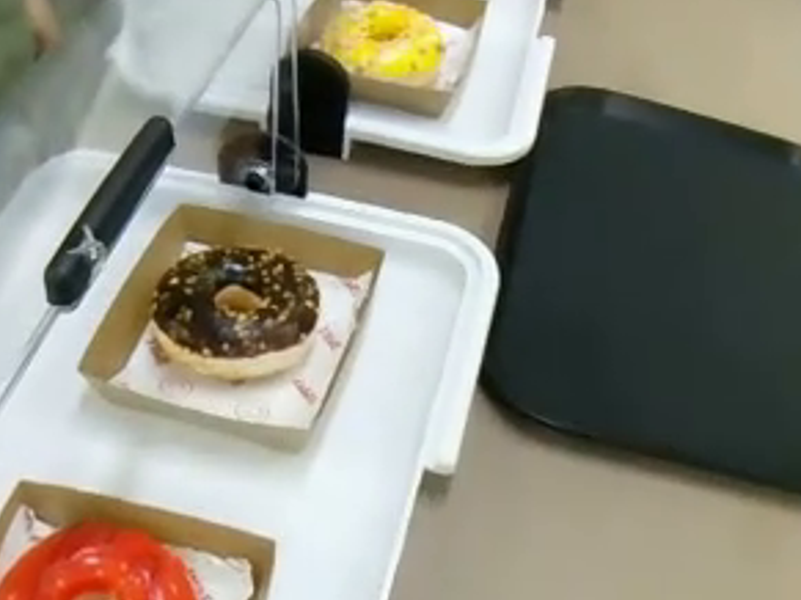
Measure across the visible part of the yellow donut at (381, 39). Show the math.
Real size: about 8.8 cm
Edges: (327, 28), (440, 51)
Size in the image = sqrt((440 - 327)^2 + (51 - 28)^2) = 115 px
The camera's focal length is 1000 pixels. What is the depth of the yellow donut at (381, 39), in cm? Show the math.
Depth = focal length * real size / size in the image = 1000 * 8.8 / 115 = 76.5 cm
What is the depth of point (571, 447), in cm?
53.6
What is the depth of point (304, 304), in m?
0.538
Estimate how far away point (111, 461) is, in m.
0.502
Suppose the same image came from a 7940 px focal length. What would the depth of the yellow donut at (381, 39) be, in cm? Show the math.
Depth = focal length * real size / size in the image = 7940 * 8.8 / 115 = 607.6 cm
